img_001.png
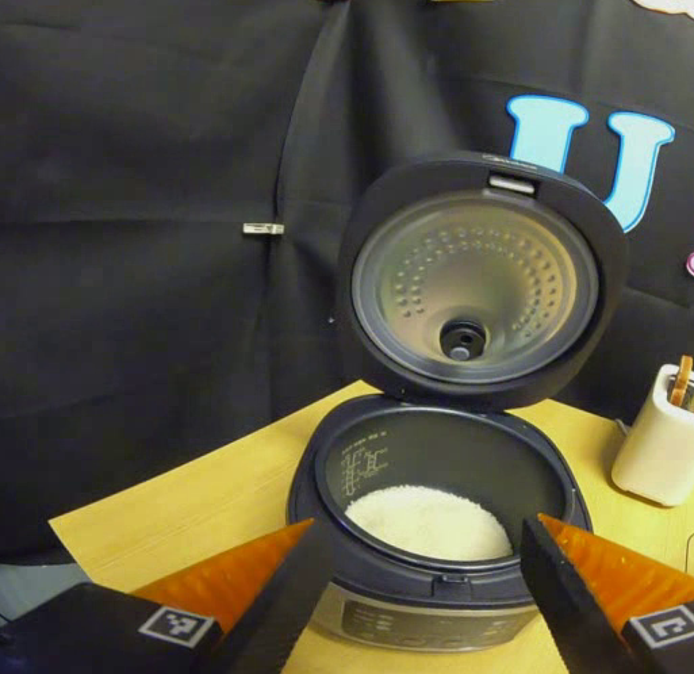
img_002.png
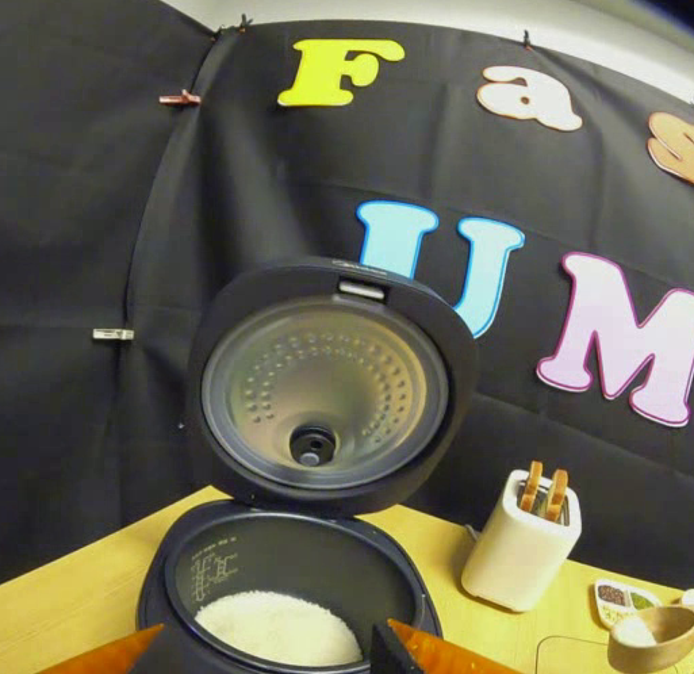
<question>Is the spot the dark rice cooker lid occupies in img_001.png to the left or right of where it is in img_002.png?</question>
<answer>right</answer>
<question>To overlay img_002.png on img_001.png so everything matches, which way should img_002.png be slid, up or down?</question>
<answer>up</answer>
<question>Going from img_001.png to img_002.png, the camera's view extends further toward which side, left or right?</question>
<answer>right</answer>
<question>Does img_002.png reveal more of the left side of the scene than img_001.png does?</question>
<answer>no</answer>
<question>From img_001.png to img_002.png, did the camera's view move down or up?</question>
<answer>up</answer>
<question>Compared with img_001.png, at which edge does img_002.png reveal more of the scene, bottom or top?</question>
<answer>top</answer>
